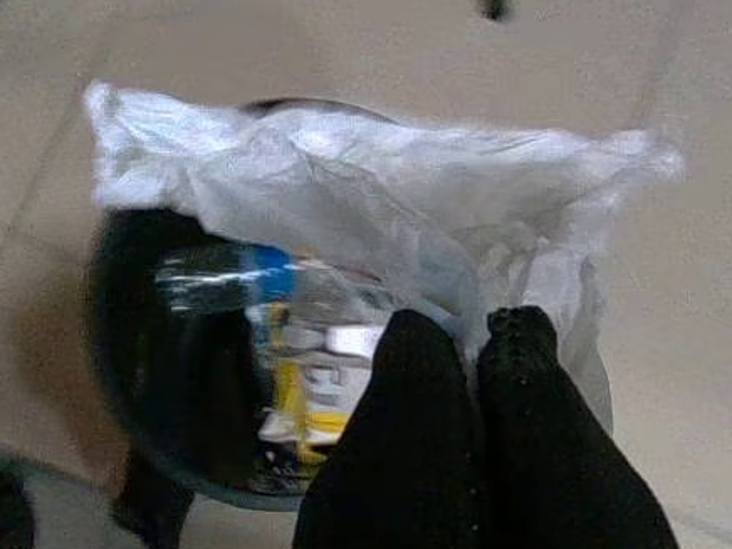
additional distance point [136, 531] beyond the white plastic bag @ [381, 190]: 49.9 cm.
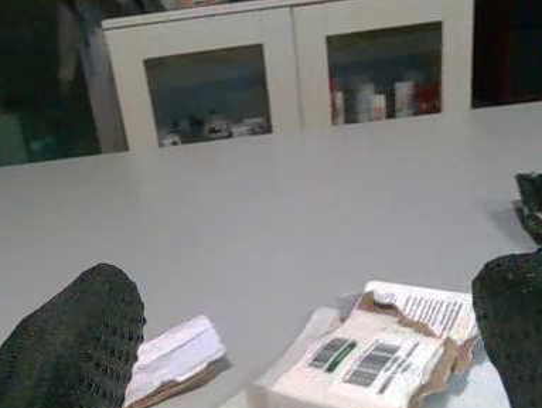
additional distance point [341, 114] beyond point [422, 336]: 98.0 cm.
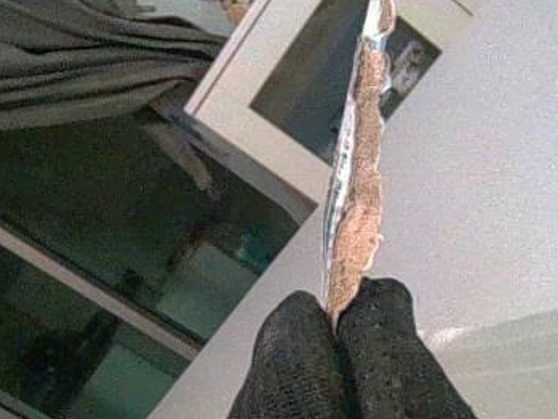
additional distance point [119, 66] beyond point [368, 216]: 120.0 cm.
